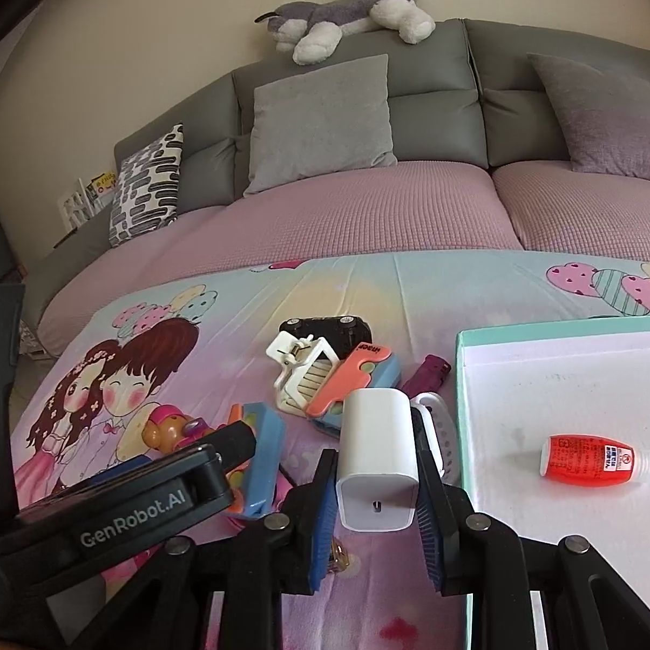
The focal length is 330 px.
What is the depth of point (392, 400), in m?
0.127
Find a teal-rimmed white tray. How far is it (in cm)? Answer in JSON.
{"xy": [572, 337], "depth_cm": 19.7}
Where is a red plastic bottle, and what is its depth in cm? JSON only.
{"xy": [602, 459], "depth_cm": 13.5}
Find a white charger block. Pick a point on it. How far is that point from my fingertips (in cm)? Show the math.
Where the fingertips would meet: at (375, 464), depth ≈ 12.9 cm
White charger block: at (379, 459), depth ≈ 10.7 cm
Ahead = object depth - fingertip depth = 10.7 - 12.9 = -2.2 cm
Right of the fingertips ≈ 0.1 cm
Down from the fingertips ≈ -0.8 cm
Distance = sqrt(ahead^2 + right^2 + down^2) = sqrt((-2.2)^2 + 0.1^2 + (-0.8)^2) = 2.3 cm
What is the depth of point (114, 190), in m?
0.826
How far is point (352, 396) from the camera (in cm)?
13.1
